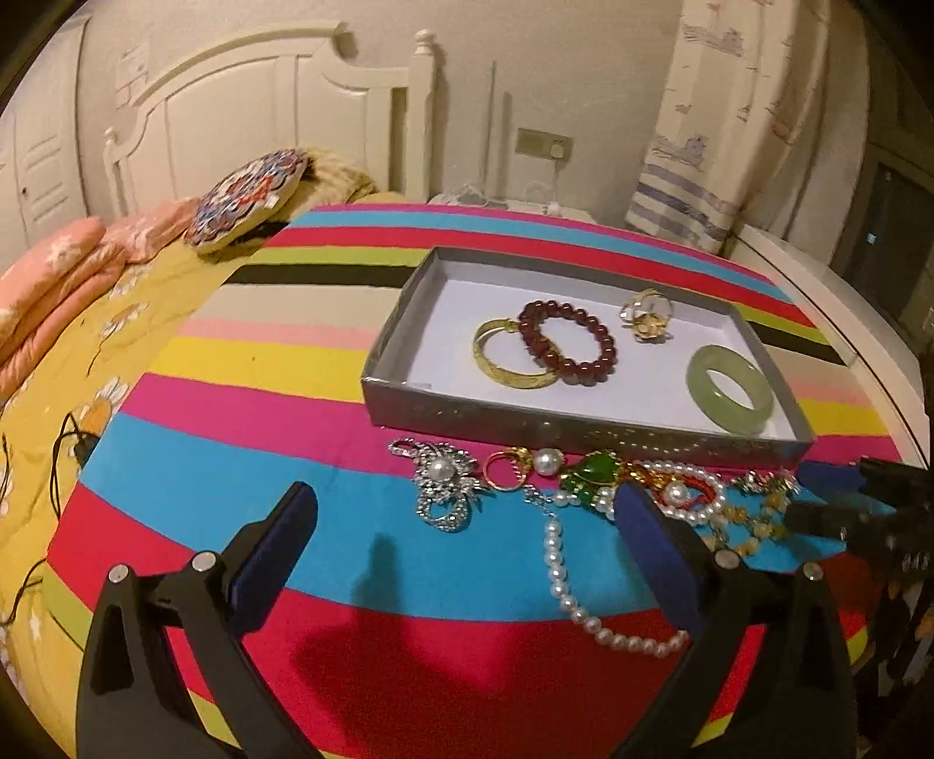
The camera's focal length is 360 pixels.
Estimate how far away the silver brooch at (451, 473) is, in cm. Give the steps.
True span ≈ 3.0 cm
Edges: (418, 488), (477, 463)
Span in the image = √((477 − 418)² + (488 − 463)²) = 64 px
Depth = focal length × true span ÷ span in the image = 360 × 3.0 ÷ 64 = 16.9 cm
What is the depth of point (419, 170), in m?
0.97
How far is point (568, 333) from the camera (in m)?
0.26
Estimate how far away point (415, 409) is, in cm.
17.4
